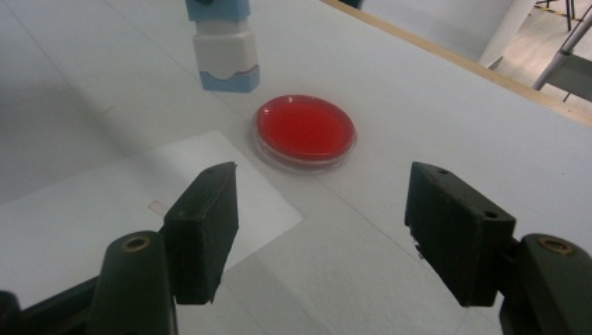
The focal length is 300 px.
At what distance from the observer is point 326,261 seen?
6.64 inches

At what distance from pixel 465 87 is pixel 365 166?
205 mm

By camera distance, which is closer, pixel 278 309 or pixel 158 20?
pixel 278 309

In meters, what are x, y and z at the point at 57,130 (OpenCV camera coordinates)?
(-0.164, -0.025, 0.208)

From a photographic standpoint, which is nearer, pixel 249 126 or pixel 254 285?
pixel 254 285

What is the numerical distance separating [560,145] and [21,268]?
0.416m

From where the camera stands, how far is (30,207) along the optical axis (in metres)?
0.165

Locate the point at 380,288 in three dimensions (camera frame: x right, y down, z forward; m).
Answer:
(0.046, 0.065, 0.163)

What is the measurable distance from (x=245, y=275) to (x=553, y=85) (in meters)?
1.719

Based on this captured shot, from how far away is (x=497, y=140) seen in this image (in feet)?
0.916

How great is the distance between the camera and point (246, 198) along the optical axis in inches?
7.53

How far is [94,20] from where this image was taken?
0.329 m

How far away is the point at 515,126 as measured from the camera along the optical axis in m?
0.301

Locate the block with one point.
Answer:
(224, 48)

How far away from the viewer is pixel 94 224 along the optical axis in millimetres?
164

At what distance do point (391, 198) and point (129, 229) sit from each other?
16.4 cm

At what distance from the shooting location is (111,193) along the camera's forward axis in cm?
17.9

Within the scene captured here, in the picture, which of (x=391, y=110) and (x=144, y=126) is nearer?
(x=144, y=126)
